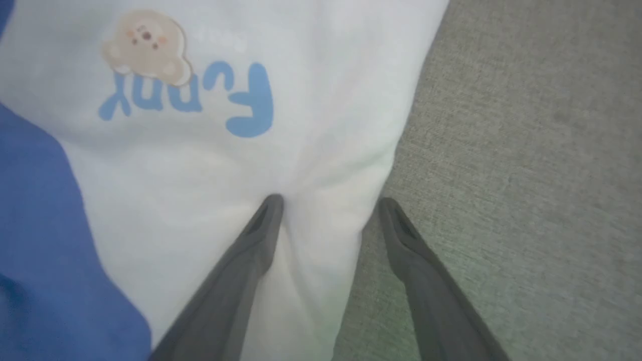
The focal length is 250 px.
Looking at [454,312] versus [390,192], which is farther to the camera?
[390,192]

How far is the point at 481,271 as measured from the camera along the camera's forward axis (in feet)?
0.305

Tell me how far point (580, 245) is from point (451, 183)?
2.11 inches

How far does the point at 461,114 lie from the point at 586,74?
64mm

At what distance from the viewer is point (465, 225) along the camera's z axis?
0.097 meters

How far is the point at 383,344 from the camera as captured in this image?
0.304 feet

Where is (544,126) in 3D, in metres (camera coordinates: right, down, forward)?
(0.094, -0.023, 0.102)

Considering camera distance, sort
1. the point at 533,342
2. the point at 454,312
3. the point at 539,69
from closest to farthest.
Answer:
the point at 454,312, the point at 533,342, the point at 539,69

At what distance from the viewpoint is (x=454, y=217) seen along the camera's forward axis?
9.8 cm

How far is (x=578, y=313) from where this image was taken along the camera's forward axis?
87 mm

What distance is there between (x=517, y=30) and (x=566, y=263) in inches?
4.15

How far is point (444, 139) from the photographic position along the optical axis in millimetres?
104

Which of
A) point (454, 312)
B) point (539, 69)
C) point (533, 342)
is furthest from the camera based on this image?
point (539, 69)

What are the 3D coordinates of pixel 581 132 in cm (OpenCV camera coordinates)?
(11.0, -2.0, 10.1)

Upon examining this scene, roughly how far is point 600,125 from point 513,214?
2.30 inches

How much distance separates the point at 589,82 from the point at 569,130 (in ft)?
0.091

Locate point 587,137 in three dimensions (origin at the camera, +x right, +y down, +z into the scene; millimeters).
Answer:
(112, -18, 100)

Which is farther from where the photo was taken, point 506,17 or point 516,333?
point 506,17

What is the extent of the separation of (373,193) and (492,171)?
49mm

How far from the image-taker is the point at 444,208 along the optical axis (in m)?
0.098

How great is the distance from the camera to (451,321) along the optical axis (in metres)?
0.061

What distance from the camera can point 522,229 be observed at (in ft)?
0.310

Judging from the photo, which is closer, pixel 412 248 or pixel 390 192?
pixel 412 248
